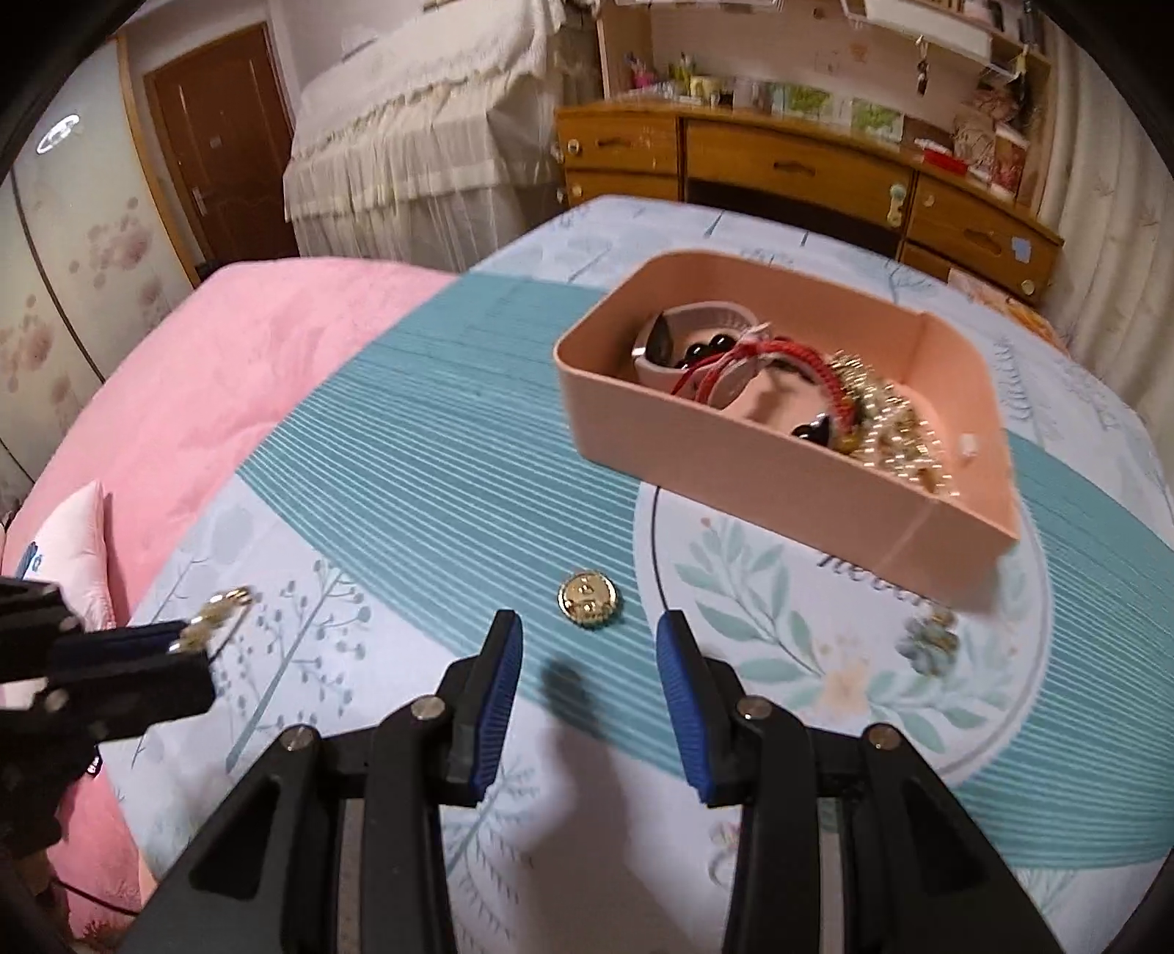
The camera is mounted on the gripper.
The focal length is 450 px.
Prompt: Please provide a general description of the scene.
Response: A black gripper with blue pads is positioned above a table covered with a patterned cloth, with a small round gold-coloured item lying between its jaws. An open box holding bracelets and beaded jewellery stands further back on the table, and part of another gripper holding a small shiny item is visible at the left. The background shows a room with a pink-covered surface, a door, a wooden desk and pale curtains.

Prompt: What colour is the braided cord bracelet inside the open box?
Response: The braided cord bracelet is red.

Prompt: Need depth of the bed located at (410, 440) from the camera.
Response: About 20.8 cm.

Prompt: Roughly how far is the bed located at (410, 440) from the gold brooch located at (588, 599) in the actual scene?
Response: About 12.4 cm.

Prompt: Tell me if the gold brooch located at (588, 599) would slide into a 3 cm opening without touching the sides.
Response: Yes.

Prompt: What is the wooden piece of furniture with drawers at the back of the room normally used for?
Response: Working or studying at

